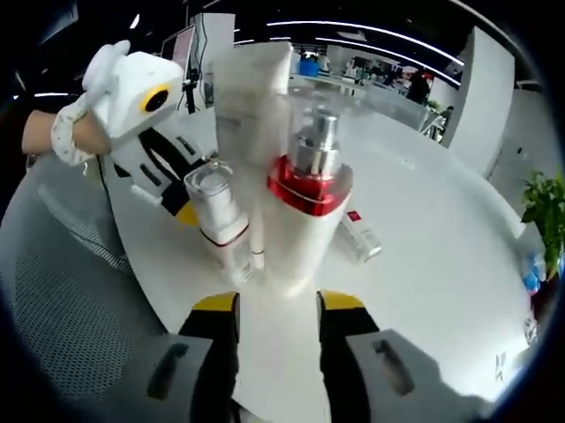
[request] Point (428,229) to point (337,173), how far, in centimeters?
[reply] 27.7 centimetres
[request] Which sits in front relative to the camera, point (337,173) or point (128,264)?
[reply] point (337,173)
[request] Where along the depth axis is point (205,287), counting from the camera, in centimeters?
[reply] 16.4 centimetres
[request] Estimate how far from the lens point (361,92) is. [centimeters]
[reply] 180.5 centimetres
